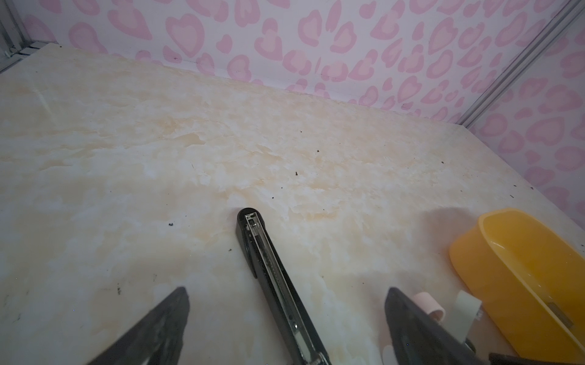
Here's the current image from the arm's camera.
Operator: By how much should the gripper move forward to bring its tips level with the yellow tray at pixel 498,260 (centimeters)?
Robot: 10.5 cm
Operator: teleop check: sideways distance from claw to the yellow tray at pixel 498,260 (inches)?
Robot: 9.6 in to the right
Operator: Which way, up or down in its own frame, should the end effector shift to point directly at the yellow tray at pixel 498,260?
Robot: down
